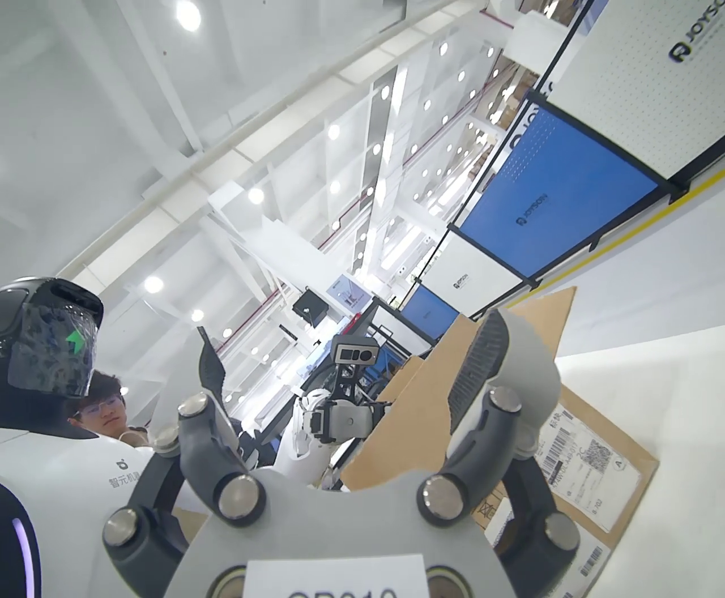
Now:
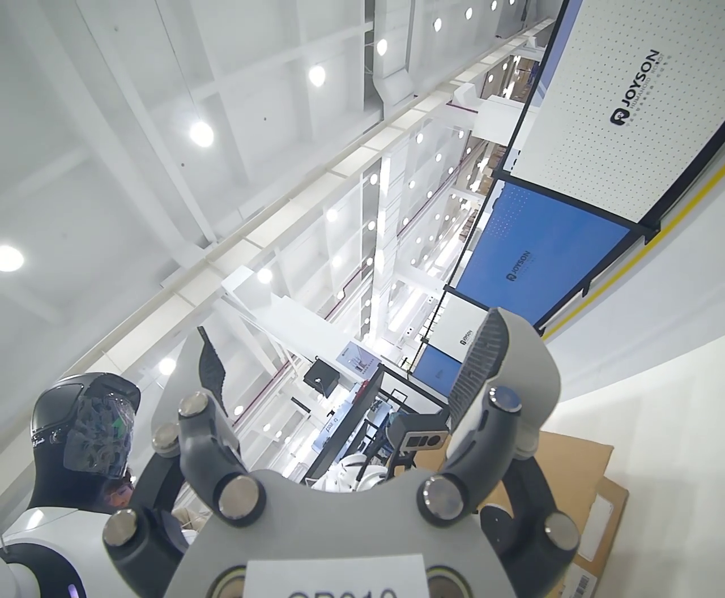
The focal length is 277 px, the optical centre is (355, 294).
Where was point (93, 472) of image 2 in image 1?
[46, 390]
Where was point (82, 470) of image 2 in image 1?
[33, 389]
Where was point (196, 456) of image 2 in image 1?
on the gripper
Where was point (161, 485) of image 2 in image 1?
on the gripper
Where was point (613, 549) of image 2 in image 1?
[633, 520]
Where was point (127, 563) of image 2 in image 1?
on the gripper
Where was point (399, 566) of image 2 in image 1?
on the gripper
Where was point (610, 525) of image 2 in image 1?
[635, 497]
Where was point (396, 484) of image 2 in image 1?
on the gripper
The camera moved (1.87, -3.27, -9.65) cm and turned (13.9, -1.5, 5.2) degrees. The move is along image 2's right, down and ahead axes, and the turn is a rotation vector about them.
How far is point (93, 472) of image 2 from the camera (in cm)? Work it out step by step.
Match in image 1: (46, 390)
Lens distortion: too large to triangulate
Depth by eye ≈ 42.0 cm
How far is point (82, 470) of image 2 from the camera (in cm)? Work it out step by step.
Match in image 1: (33, 389)
Lens distortion: too large to triangulate
Depth by eye ≈ 40.8 cm
